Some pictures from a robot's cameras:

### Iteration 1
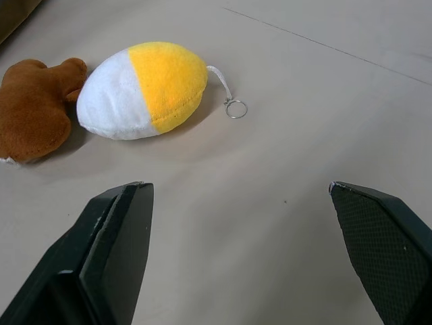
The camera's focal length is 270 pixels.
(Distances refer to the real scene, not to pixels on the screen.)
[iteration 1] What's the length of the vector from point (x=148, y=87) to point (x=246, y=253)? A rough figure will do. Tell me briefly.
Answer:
Best guess: 116mm.
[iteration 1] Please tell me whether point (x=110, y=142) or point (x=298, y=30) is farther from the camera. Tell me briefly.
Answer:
Point (x=298, y=30) is the farther one.

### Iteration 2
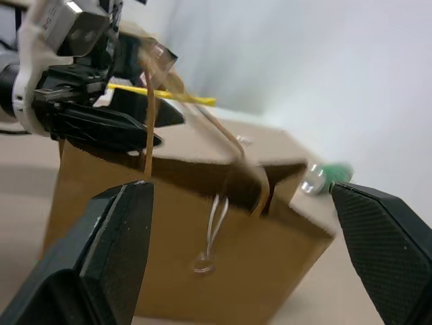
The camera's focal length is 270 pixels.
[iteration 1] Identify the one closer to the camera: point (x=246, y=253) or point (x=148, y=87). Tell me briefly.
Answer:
Looks like point (x=246, y=253).
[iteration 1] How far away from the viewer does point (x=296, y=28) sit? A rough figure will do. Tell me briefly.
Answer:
Somewhere near 248mm.
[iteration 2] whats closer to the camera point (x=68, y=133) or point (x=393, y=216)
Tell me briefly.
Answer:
Point (x=393, y=216), I think.
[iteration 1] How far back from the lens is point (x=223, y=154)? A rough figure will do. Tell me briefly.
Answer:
Around 191mm.
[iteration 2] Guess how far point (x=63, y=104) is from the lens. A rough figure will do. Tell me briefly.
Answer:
Roughly 193mm.
